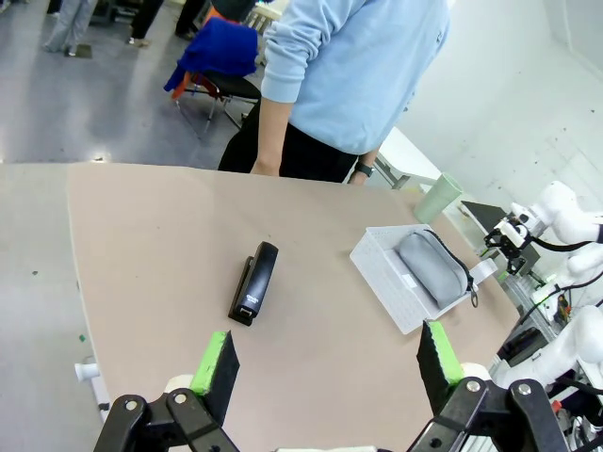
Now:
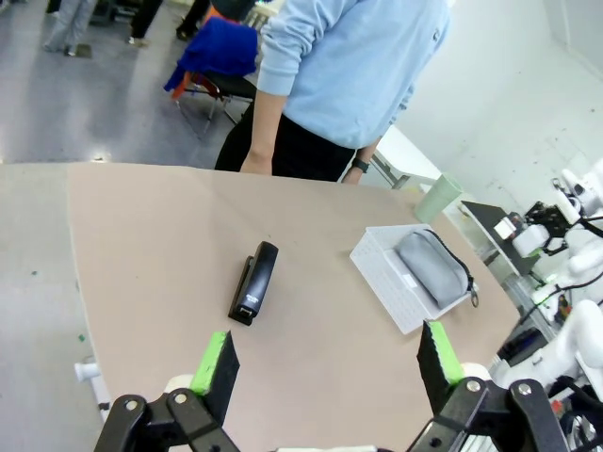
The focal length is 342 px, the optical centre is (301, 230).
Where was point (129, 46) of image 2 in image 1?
[129, 46]
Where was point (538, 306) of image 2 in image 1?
[538, 306]
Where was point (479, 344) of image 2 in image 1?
[478, 344]
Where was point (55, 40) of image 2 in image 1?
[55, 40]
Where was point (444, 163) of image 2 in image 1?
[444, 163]
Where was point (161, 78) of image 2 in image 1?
[161, 78]
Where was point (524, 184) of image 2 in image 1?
[524, 184]
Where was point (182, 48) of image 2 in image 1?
[182, 48]
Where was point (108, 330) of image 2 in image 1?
[109, 330]
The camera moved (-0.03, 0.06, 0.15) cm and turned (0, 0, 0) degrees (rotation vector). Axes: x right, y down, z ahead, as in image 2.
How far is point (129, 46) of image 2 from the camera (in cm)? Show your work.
Same point in image 1: (129, 46)
Lens distortion: too large to triangulate
Estimated depth ≈ 274.8 cm
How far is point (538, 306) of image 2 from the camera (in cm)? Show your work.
Same point in image 1: (538, 306)
Lens distortion: too large to triangulate
Estimated depth ≈ 151.4 cm
